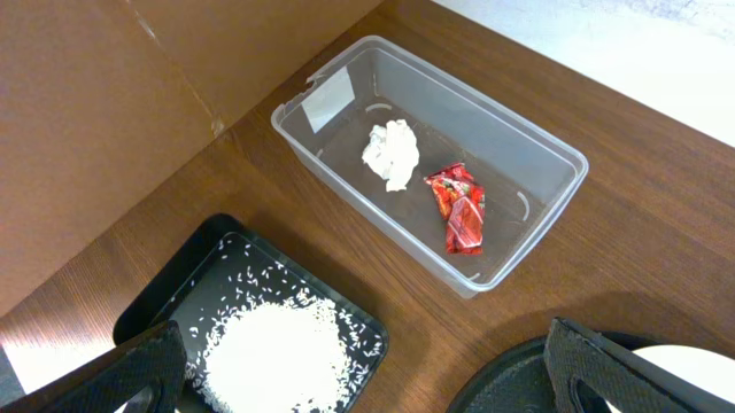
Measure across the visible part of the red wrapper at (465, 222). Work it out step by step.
Physical size ≈ 11.2 cm
Edge pixels: (448, 167), (476, 254)
Size in the image = √((476 - 448)² + (254 - 167)²) = 91 px
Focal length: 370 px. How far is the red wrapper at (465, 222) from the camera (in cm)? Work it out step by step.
Depth = focal length × physical size / size in the image = 370 × 11.2 / 91 = 45.5 cm
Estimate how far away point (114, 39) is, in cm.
38.1
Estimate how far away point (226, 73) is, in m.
0.508
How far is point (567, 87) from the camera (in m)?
0.535
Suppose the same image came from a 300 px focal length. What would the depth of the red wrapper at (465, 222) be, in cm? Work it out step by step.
Depth = focal length × physical size / size in the image = 300 × 11.2 / 91 = 36.9 cm
